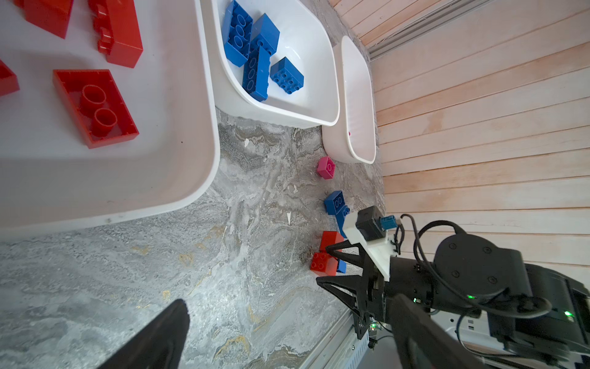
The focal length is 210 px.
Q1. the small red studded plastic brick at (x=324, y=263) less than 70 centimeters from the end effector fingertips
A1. yes

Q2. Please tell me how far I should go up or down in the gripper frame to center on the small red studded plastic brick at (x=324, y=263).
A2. down 18.2 centimeters

